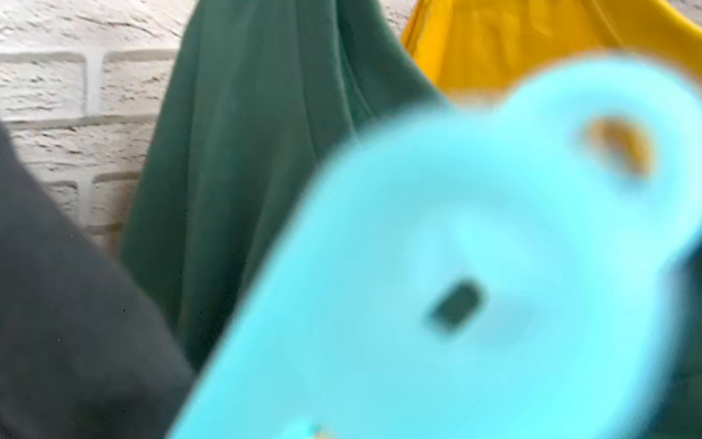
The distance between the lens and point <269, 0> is 26.8 cm.
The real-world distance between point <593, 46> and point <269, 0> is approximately 15.8 cm.
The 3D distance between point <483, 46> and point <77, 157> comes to 29.3 cm.
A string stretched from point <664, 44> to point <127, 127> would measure 34.5 cm.
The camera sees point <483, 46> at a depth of 39.6 cm.
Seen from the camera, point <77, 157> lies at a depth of 45.5 cm.
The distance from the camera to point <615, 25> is 32.8 cm.
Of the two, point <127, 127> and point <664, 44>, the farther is point <127, 127>.
